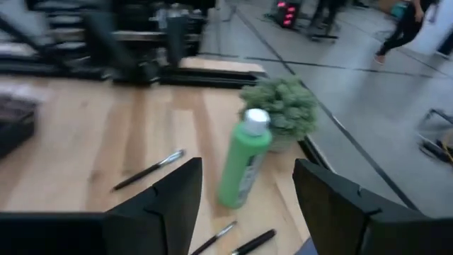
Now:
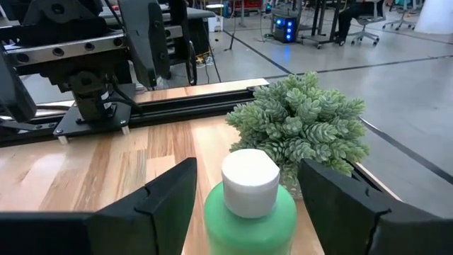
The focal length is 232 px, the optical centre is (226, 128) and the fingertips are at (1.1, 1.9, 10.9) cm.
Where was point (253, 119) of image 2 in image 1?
[255, 97]
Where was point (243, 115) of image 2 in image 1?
[250, 94]
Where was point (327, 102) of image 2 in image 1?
[300, 97]
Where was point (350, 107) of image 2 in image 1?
[311, 102]
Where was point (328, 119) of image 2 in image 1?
[298, 106]
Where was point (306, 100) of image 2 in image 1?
[289, 93]
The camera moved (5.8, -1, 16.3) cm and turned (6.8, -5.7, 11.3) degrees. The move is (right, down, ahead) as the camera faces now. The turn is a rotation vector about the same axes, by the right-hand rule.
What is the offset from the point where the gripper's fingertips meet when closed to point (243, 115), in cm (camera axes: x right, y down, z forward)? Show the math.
Same point in image 1: (250, 94)
Lens distortion: small
With the camera's turn undone = (250, 94) rotated by (-6.8, 5.7, -11.3) degrees = (269, 115)
Parallax in x = 269 - 243 = 26 px
Pixels from centre = 269 - 226 = 43 px
Depth = (focal length * move right - pixels from centre * move ahead) / parallax = (232 * 5.8 - 43 * 16.3) / 26 = (1345.6 - 700.9) / 26 = 644.7 / 26 = 24.8 cm
Right of the camera: about 1.7 cm
Down from the camera: about -1.5 cm
From the fingertips = (right, down, depth) - fingertips = (1.7, -1.5, 24.8) - (1.1, 1.9, 10.9) = (0.6, -3.4, 13.9) cm
Between the fingers? no
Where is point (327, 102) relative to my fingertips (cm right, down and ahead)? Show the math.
Same point in image 1: (300, 97)
Lens distortion: small
With the camera's turn undone = (300, 97) rotated by (-6.8, 5.7, -11.3) degrees = (320, 107)
Parallax in x = 320 - 327 = -7 px, too small to triangulate
Depth: about 22.2 cm
Right of the camera = (x - centre x) * depth / focal length = (327 - 226) * 22.2 / 232 = 9.7 cm
Down from the camera = (y - centre y) * depth / focal length = (102 - 128) * 22.2 / 232 = -2.5 cm
From the fingertips = (right, down, depth) - fingertips = (9.7, -2.5, 22.2) - (1.1, 1.9, 10.9) = (8.6, -4.4, 11.3) cm
Between the fingers? no
